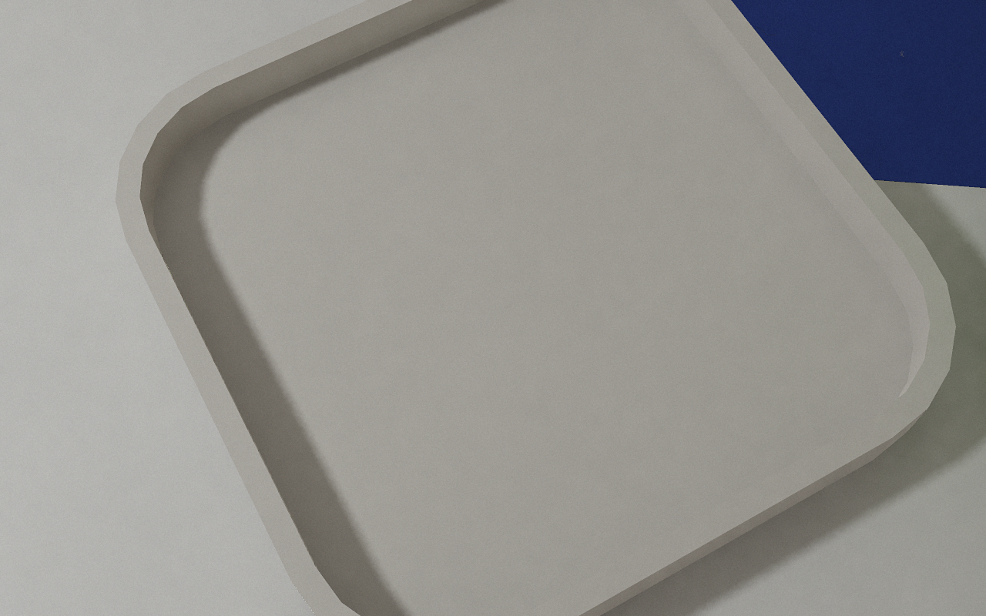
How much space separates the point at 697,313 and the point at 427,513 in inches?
3.30

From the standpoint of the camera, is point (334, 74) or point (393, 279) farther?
point (334, 74)

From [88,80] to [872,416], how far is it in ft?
0.748

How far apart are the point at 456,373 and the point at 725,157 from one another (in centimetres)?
9.4

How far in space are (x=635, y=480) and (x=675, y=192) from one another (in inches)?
3.15

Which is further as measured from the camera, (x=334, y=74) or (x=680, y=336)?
(x=334, y=74)

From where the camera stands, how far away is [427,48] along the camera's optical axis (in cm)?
34.8

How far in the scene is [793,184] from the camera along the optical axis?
32.8cm

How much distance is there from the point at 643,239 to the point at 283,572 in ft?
0.401

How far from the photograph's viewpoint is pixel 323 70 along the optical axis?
1.129 ft

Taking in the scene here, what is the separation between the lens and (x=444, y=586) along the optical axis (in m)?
0.284

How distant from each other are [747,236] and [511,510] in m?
0.095

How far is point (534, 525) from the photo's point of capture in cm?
29.0

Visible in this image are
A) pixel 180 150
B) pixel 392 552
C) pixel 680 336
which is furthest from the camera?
pixel 180 150

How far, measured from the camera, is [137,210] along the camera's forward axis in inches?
12.25

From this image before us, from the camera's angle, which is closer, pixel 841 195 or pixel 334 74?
pixel 841 195

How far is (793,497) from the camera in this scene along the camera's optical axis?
0.934ft

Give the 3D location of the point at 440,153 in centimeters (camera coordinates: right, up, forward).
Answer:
(-1.4, 4.1, 33.3)

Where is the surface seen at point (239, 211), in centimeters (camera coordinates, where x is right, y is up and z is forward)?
(-6.6, 2.5, 32.6)

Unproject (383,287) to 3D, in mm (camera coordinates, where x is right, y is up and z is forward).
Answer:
(-28, 5, 317)

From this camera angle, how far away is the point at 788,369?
30.6 centimetres

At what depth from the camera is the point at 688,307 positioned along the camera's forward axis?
0.314m

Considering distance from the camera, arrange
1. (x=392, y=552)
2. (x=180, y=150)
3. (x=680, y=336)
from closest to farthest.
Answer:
1. (x=392, y=552)
2. (x=680, y=336)
3. (x=180, y=150)
